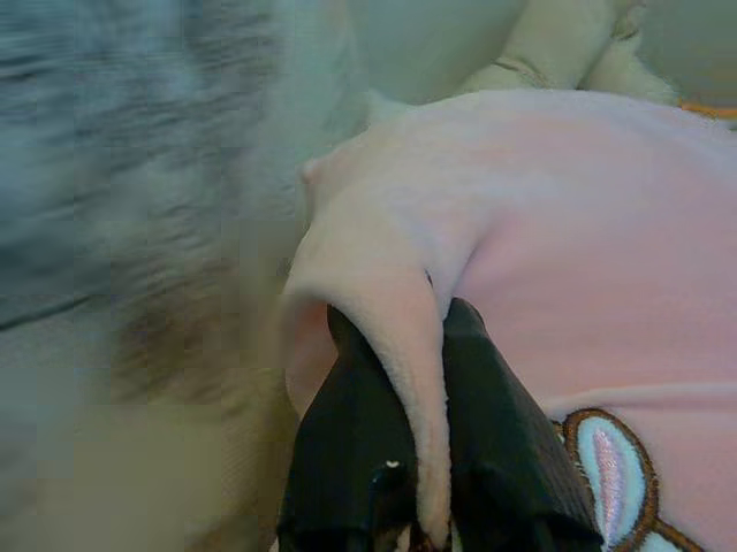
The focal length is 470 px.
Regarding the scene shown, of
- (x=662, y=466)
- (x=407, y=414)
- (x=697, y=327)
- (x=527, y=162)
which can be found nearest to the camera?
(x=407, y=414)

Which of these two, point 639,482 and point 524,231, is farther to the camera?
point 524,231

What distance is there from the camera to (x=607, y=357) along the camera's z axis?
10.1 cm

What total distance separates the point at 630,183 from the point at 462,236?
75mm

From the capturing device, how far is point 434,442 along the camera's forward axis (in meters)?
0.059

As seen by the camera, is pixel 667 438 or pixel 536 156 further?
pixel 536 156

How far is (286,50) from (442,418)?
309 mm

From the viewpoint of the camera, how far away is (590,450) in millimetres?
82

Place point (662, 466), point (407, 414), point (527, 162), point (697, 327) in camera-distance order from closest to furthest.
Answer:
point (407, 414)
point (662, 466)
point (697, 327)
point (527, 162)

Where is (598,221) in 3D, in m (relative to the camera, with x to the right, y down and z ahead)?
(0.062, -0.016, 0.129)

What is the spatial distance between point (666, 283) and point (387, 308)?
0.087 meters

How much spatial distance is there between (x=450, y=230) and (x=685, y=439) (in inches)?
2.36

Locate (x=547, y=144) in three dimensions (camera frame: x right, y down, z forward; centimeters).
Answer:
(5.7, -4.3, 15.1)

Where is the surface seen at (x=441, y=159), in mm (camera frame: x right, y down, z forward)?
(20, -34, 134)

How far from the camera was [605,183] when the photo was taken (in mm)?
142

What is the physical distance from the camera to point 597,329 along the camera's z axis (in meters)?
0.106

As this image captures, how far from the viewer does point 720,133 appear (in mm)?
172

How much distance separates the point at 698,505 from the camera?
0.262 feet

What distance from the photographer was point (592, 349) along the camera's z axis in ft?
0.336

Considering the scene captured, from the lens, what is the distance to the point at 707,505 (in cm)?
8.0

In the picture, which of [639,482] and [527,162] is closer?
[639,482]

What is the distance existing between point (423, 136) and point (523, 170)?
3.4 centimetres
